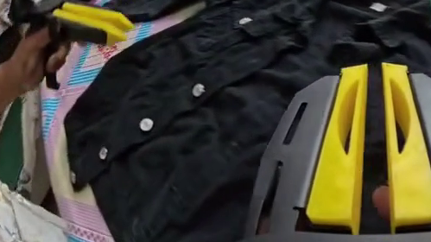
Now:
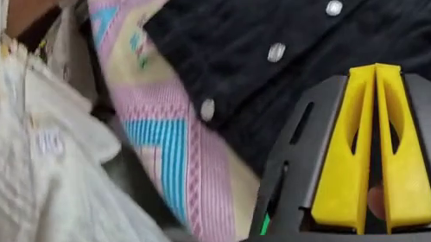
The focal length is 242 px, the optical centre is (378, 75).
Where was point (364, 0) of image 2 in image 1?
[253, 145]
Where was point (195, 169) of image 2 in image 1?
out of view
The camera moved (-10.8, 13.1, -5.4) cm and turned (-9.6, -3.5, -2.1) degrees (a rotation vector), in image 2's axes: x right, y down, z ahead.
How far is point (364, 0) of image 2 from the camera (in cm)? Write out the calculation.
In image 1: (253, 145)
Lens distortion: too large to triangulate
Estimated depth ≈ 31.3 cm
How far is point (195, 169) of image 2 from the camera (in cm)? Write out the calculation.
In image 1: out of view, so can't triangulate
Estimated depth ≈ 21.3 cm
